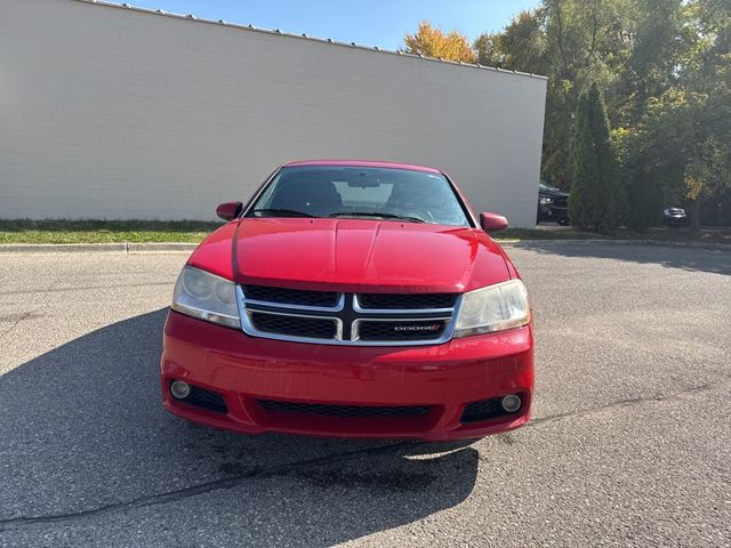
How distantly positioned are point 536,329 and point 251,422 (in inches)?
148

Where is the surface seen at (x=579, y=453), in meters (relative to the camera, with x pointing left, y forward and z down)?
(-1.16, 2.80, 0.98)

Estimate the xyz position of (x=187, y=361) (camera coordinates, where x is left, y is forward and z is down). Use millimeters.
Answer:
(795, 2311, 391)

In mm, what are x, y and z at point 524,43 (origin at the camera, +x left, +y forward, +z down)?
(-7622, 24688, -11010)

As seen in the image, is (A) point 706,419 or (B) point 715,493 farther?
(A) point 706,419

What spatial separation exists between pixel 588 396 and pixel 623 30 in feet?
80.7

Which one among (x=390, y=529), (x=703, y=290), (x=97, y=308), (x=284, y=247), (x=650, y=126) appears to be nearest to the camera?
(x=390, y=529)

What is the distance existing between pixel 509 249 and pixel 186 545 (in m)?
11.0

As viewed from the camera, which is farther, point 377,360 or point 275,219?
point 275,219

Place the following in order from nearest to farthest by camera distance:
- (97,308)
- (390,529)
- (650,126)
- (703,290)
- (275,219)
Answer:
1. (390,529)
2. (275,219)
3. (97,308)
4. (703,290)
5. (650,126)

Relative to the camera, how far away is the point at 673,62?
20766 millimetres

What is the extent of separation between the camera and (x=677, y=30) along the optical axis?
65.8 ft

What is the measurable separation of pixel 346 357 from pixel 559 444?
1.50 metres

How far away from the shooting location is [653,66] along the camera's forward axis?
68.9ft

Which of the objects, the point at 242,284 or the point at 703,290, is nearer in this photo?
the point at 242,284

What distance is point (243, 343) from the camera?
7.36 ft

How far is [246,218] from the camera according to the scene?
3.44m

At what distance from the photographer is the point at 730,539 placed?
214cm

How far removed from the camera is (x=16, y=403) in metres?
3.10

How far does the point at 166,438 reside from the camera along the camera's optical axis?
2742 millimetres

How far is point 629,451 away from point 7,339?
465cm

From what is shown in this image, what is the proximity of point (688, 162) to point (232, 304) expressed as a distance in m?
17.2

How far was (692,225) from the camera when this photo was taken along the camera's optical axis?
1772 centimetres
